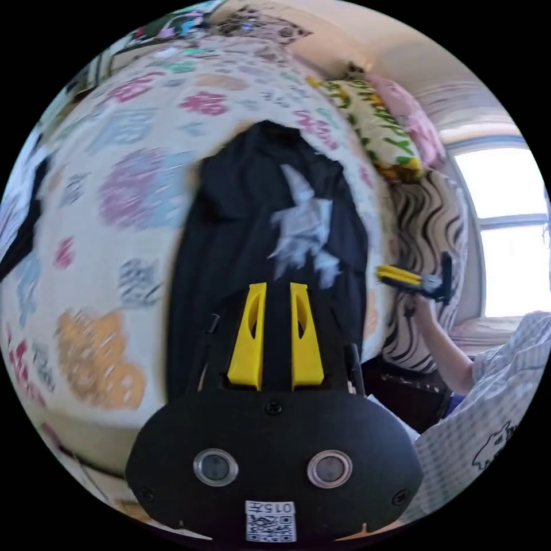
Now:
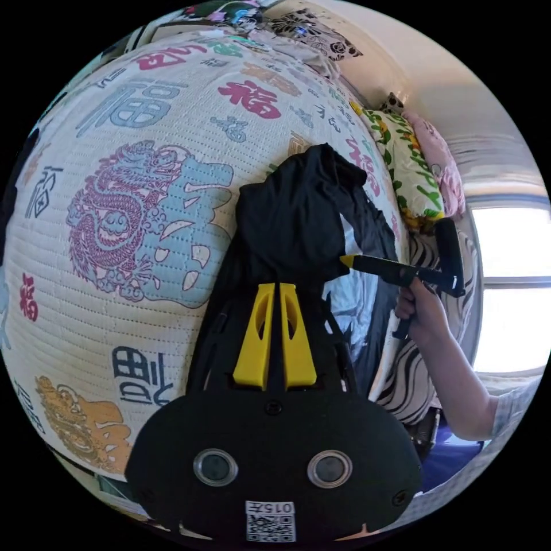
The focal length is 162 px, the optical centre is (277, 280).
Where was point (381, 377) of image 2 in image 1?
[379, 321]
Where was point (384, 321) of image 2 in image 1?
[362, 256]
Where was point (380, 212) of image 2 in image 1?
[336, 162]
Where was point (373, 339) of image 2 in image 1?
[350, 270]
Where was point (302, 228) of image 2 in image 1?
[246, 178]
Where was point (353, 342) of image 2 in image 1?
[320, 266]
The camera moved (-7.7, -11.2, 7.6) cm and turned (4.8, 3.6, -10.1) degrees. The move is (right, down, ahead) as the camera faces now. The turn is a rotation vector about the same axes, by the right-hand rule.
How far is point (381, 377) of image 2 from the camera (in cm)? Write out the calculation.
In image 1: (379, 321)
Lens distortion: too large to triangulate
Depth ≈ 49.0 cm
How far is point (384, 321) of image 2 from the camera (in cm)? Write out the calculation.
In image 1: (362, 256)
Lens distortion: too large to triangulate
Depth ≈ 42.2 cm
